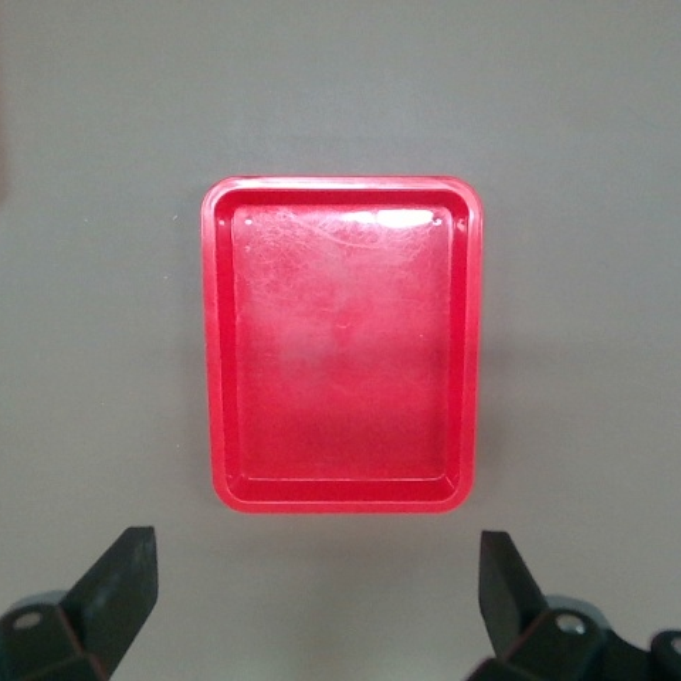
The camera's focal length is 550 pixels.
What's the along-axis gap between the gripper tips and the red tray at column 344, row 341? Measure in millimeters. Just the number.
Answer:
400
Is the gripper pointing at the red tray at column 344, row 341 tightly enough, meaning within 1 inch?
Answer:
Yes.
